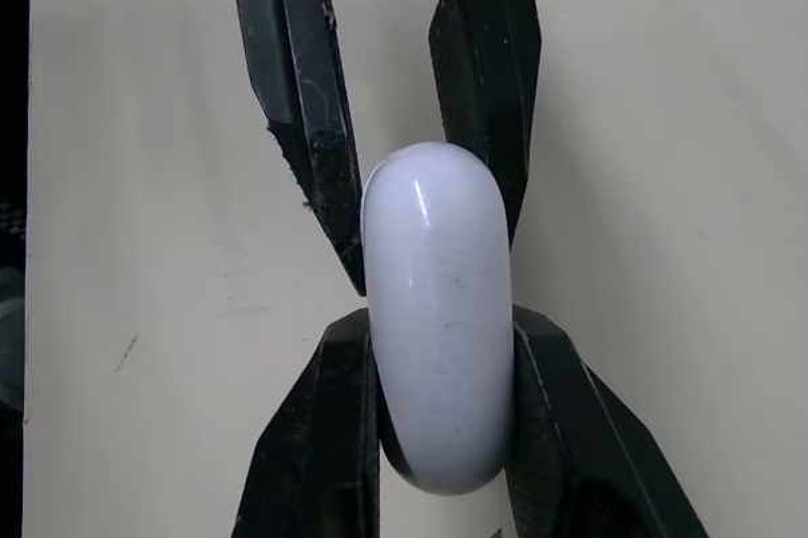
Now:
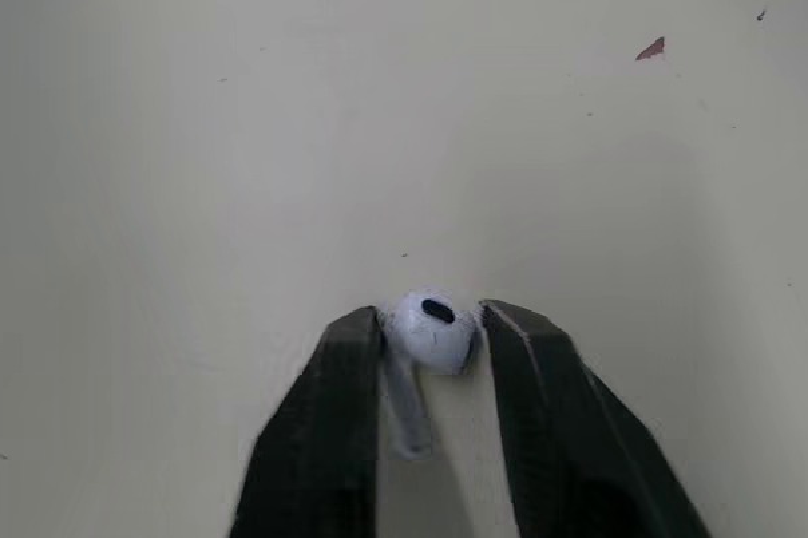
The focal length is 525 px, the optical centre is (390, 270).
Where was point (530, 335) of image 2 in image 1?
on the gripper
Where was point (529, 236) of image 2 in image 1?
out of view
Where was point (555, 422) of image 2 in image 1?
on the gripper
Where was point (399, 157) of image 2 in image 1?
out of view
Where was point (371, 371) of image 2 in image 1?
on the gripper
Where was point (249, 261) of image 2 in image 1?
out of view
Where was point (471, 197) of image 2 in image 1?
out of view
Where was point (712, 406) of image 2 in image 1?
out of view
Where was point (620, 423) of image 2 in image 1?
on the gripper
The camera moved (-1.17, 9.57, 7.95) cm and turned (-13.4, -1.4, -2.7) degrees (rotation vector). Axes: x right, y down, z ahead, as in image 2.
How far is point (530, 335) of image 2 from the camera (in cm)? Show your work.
In image 1: it moves with the camera, so can't triangulate
Estimated depth ≈ 7.7 cm
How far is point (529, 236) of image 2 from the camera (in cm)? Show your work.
In image 1: out of view, so can't triangulate
Estimated depth ≈ 10.4 cm
